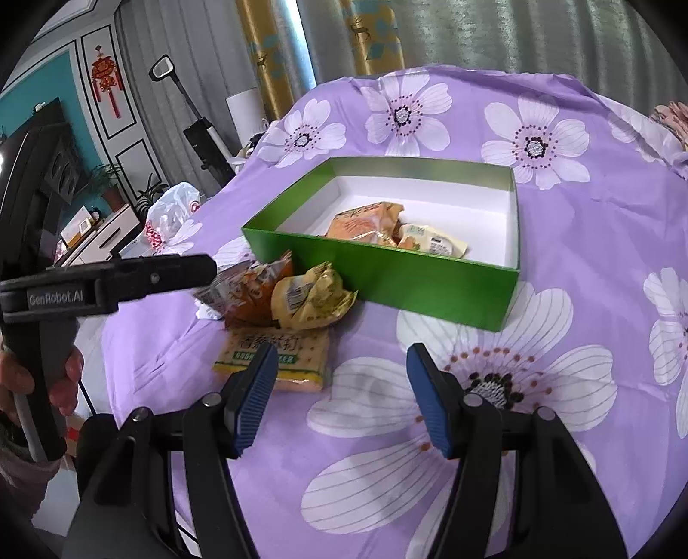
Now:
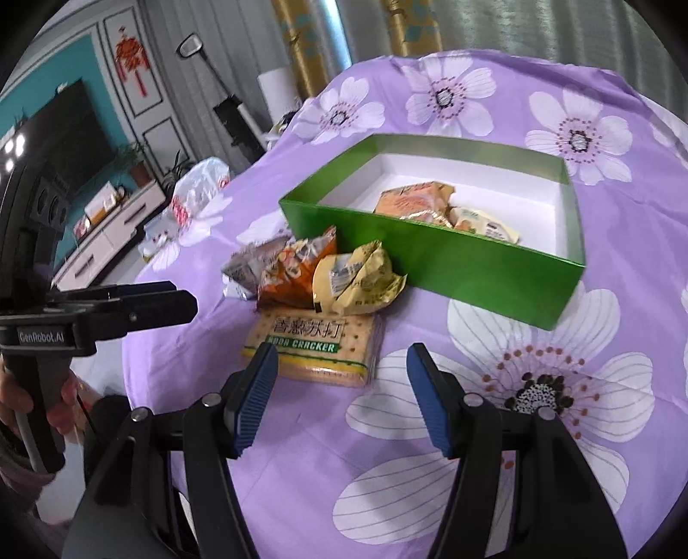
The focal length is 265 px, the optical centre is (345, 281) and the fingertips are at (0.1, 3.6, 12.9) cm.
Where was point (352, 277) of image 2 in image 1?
[305, 296]
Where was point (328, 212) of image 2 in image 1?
[285, 237]
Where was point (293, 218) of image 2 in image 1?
[255, 243]
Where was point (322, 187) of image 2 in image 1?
[281, 213]
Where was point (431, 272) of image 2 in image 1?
[381, 287]
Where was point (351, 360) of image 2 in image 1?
[308, 370]
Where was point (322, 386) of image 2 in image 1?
[283, 393]
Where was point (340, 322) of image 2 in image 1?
[298, 336]
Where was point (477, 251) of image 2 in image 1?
[422, 265]
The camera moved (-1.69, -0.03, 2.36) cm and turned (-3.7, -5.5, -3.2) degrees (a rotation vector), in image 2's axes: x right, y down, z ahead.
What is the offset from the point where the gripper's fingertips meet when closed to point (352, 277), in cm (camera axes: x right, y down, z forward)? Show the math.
Match in image 1: (305, 296)
Lens distortion: small
Without the rotation = (305, 296) rotated by (3.7, 5.5, 3.2) degrees = (330, 277)
Parallax in x = 330 - 352 = -22 px
Pixels from centre = 330 - 345 = -15 px
Depth = (focal length * move right - pixels from centre * move ahead) / parallax = (265 * (-1.69) - (-15) * 2.36) / (-22) = (-447.85 - (-35.4)) / (-22) = -412.45 / (-22) = 18.7 cm
Right of the camera = (x - centre x) * depth / focal length = (352 - 345) * 18.7 / 265 = 0.5 cm
Down from the camera = (y - centre y) * depth / focal length = (277 - 281) * 18.7 / 265 = -0.3 cm
From the fingertips = (right, down, depth) - fingertips = (0.5, -0.3, 18.7) - (0.1, 3.6, 12.9) = (0.4, -3.9, 5.8) cm
Between the fingers? no
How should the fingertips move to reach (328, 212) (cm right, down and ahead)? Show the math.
Match in image 1: (285, 237)
Lens distortion: too large to triangulate
Depth by eye ≈ 21.7 cm
Right of the camera = (x - centre x) * depth / focal length = (328 - 345) * 21.7 / 265 = -1.4 cm
Down from the camera = (y - centre y) * depth / focal length = (212 - 281) * 21.7 / 265 = -5.7 cm
From the fingertips = (right, down, depth) - fingertips = (-1.4, -5.7, 21.7) - (0.1, 3.6, 12.9) = (-1.5, -9.3, 8.8) cm
Between the fingers? no
